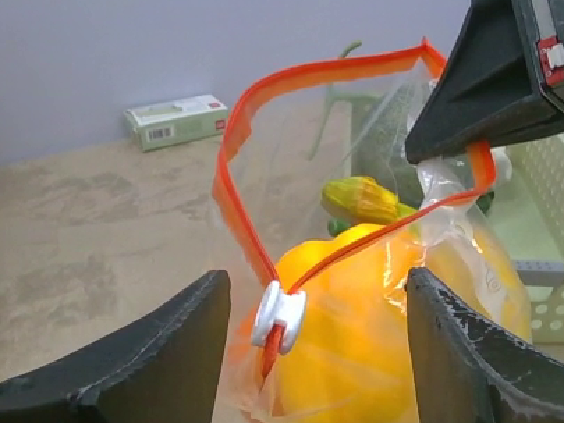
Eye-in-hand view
1. Is it the case that the spot at (x=541, y=66) is closer to the camera than the spot at (x=31, y=85)? Answer yes or no.
yes
2. What distance is there between the spot at (x=31, y=85) and the spot at (x=404, y=84)?
approx 0.479 m
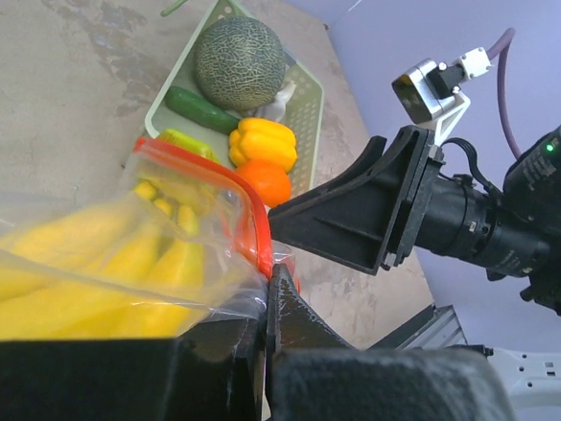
3. Is it the case that the spot at (x=410, y=343) is closer to the camera than the spot at (x=263, y=193)? Answer yes or no.
no
4. What distance is there between the spot at (x=410, y=343) and the spot at (x=263, y=193)?
approx 0.412 m
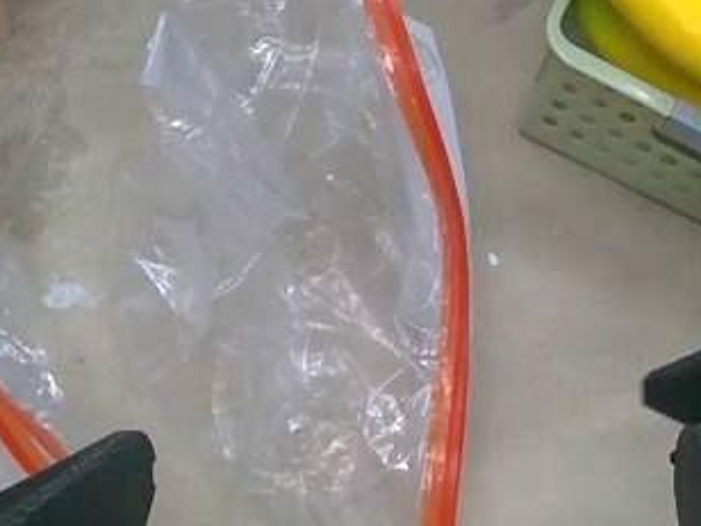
5. What distance is there between the spot at (x=661, y=518) and the spot at (x=101, y=212)?
approx 0.286 m
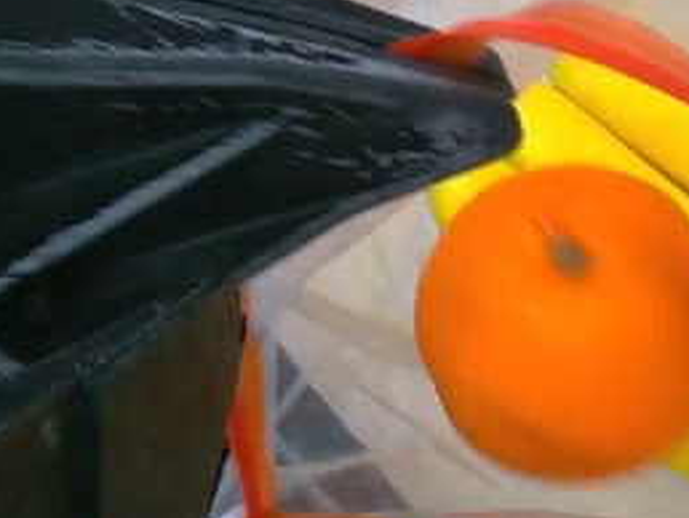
6. What distance is there between the spot at (x=14, y=252) and the spot at (x=84, y=28)?
approx 0.036 m
